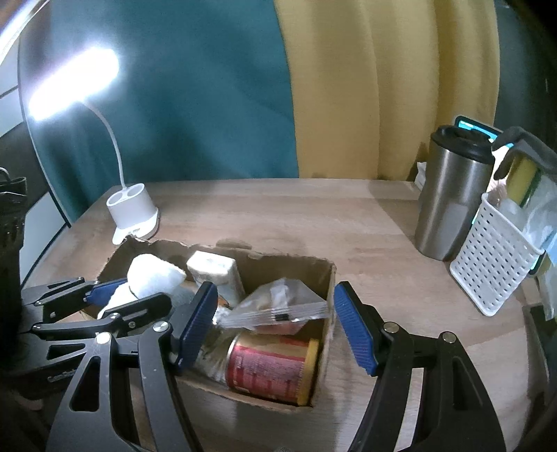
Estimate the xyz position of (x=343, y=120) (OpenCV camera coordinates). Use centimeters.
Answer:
(11.6, -18.8, 32.9)

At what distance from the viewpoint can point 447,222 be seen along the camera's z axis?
19.6 centimetres

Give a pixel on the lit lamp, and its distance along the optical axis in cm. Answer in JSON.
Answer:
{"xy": [132, 211], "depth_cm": 33.8}

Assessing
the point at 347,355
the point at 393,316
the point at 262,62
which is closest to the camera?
the point at 347,355

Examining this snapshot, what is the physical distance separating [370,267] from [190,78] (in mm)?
440

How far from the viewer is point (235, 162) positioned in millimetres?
444

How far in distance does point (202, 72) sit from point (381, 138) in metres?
0.353

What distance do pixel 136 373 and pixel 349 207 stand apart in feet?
1.295

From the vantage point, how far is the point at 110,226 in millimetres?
385

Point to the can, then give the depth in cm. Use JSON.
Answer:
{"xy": [271, 368], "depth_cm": 12.3}

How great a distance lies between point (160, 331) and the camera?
0.069 m

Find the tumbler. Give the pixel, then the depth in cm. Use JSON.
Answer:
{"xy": [449, 204], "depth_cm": 18.5}

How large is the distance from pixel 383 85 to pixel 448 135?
175 millimetres

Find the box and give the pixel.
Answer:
[327,278]

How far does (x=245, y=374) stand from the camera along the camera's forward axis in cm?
12.4

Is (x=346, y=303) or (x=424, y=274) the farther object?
(x=424, y=274)

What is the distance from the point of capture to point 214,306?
0.112m

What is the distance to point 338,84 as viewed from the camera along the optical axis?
0.927 feet

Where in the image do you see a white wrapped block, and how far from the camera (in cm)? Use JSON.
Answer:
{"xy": [216, 271], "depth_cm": 18.5}

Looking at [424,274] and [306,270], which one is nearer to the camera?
[306,270]

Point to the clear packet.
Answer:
(278,305)

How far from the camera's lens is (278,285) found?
0.161 m

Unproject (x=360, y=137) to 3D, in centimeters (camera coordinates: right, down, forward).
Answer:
(15.2, -16.5, 34.5)
